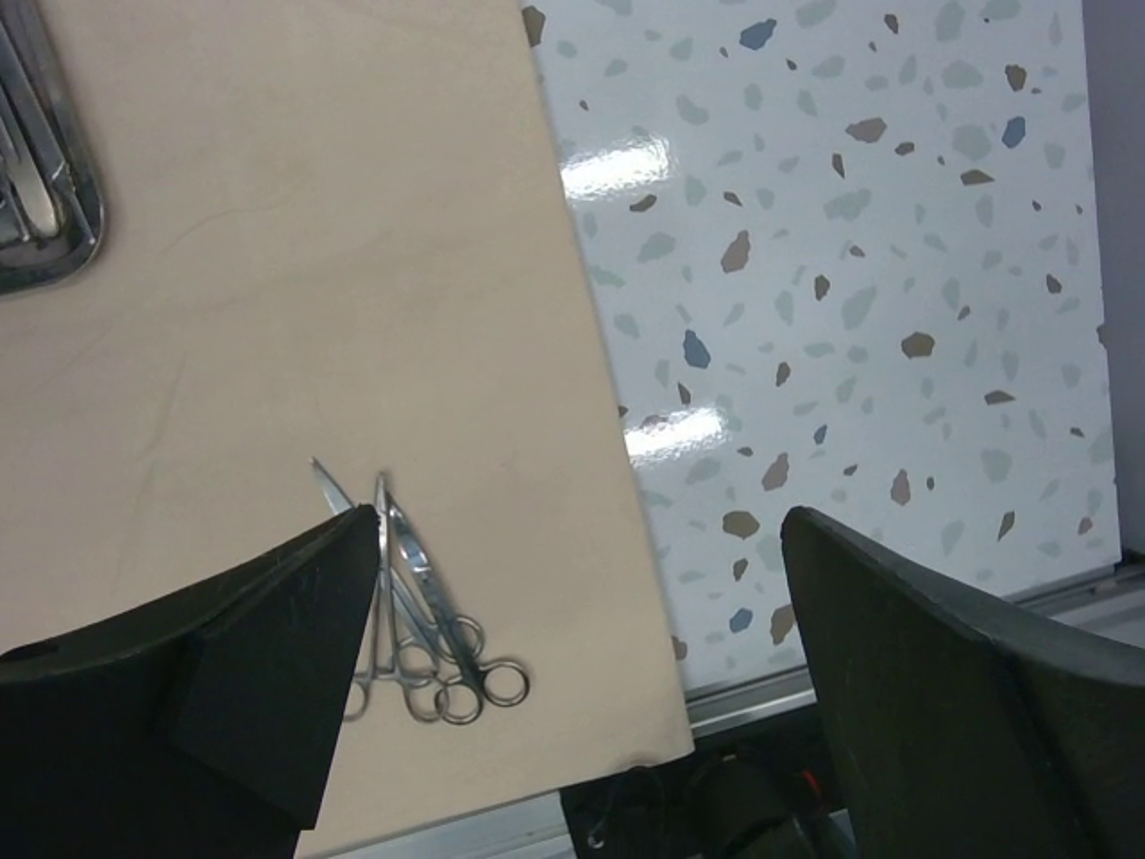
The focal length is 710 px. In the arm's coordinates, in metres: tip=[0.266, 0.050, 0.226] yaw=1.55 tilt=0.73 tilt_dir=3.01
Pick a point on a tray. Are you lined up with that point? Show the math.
Tray: at (45, 199)
Spot straight below the gripper: (544, 413)
Offset right in the image ≈ -0.224 m
Offset up in the image ≈ 0.100 m
Image right, in the arm's axes = (cos(yaw), sin(yaw)) = (cos(1.55), sin(1.55)) = (0.021, 1.000)
Image up, in the arm's axes = (-sin(yaw), cos(yaw)) = (-1.000, 0.021)
Move = offset right * image right + offset up * image up = -0.224 * (0.021, 1.000) + 0.100 * (-1.000, 0.021) = (-0.105, -0.222) m
New position = tip + move = (0.266, 0.050) + (-0.105, -0.222) = (0.161, -0.172) m
Length of the move = sqrt((-0.105)^2 + (-0.222)^2) = 0.246 m
Lined up (within 0.02 m)? 0.246 >= 0.02, so no
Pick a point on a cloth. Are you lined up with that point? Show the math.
Cloth: at (324, 269)
Spot straight below the gripper: (544, 413)
Offset right in the image ≈ -0.104 m
Offset up in the image ≈ 0.071 m
Image right, in the arm's axes = (cos(yaw), sin(yaw)) = (cos(1.55), sin(1.55)) = (0.021, 1.000)
Image up, in the arm's axes = (-sin(yaw), cos(yaw)) = (-1.000, 0.021)
Move = offset right * image right + offset up * image up = -0.104 * (0.021, 1.000) + 0.071 * (-1.000, 0.021) = (-0.073, -0.103) m
New position = tip + move = (0.266, 0.050) + (-0.073, -0.103) = (0.193, -0.053) m
Length of the move = sqrt((-0.073)^2 + (-0.103)^2) = 0.126 m
Lined up (within 0.02 m)? 0.126 >= 0.02, so no
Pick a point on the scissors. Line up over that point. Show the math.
Scissors: at (421, 627)
Spot straight below the gripper: (544, 413)
Offset right in the image ≈ -0.067 m
Offset up in the image ≈ -0.114 m
Image right, in the arm's axes = (cos(yaw), sin(yaw)) = (cos(1.55), sin(1.55)) = (0.021, 1.000)
Image up, in the arm's axes = (-sin(yaw), cos(yaw)) = (-1.000, 0.021)
Move = offset right * image right + offset up * image up = -0.067 * (0.021, 1.000) + (-0.114) * (-1.000, 0.021) = (0.113, -0.069) m
New position = tip + move = (0.266, 0.050) + (0.113, -0.069) = (0.379, -0.019) m
Length of the move = sqrt(0.113^2 + (-0.069)^2) = 0.132 m
Lined up before the move (within 0.02 m)? 0.132 >= 0.02, so no
